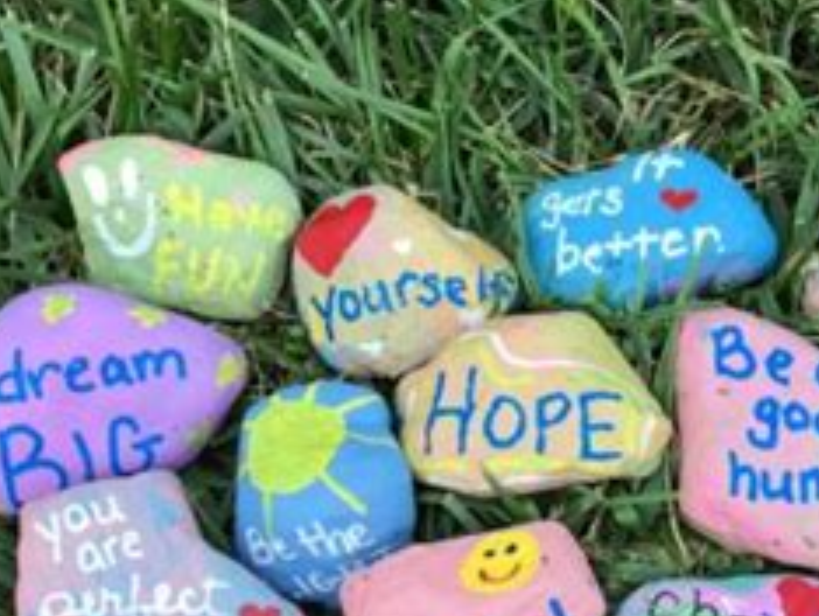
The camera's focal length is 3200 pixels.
what's the real distance the purple rock at pixel <82, 393> to the blue rock at pixel <645, 232>
Answer in a sentence.
Answer:
I'd say 16.4 centimetres.
distance camera the purple rock at pixel <82, 393>
Tell me briefly.
Answer:
88.3 centimetres, roughly.
Let me know the depth of the blue rock at pixel <645, 232>. Tell me briefly.
Answer:
Looks like 90.5 centimetres.
Say the depth of pixel <40, 89>. Tell me briefly.
Answer:
Somewhere near 94.6 centimetres.
how far apart pixel <278, 120> and pixel <40, 89>
Tell me briefly.
Answer:
7.2 centimetres or so.
What's the z-distance of pixel <110, 113> from the camera? Tell me briefly.
Answer:
Approximately 94.9 centimetres.
please estimate depth for pixel <764, 47>
Tell me briefly.
Answer:
Roughly 96.4 centimetres from the viewpoint.
